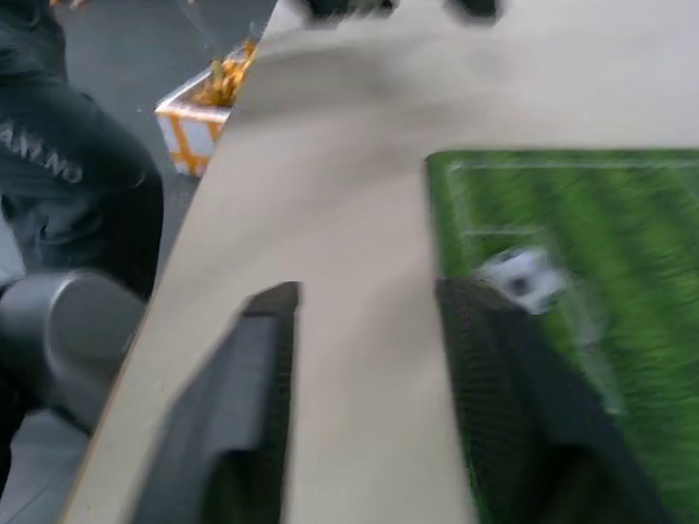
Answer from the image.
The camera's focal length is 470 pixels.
depth of the spot at [648, 413] (centimeters) ... 12
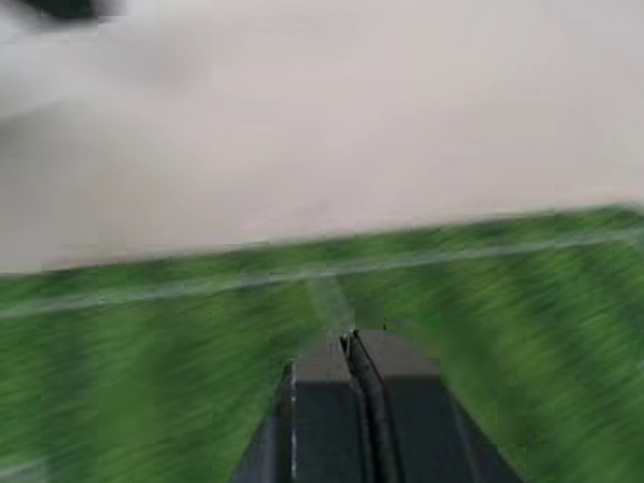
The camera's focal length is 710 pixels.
depth of the spot at [175, 412] (centimeters) ... 15
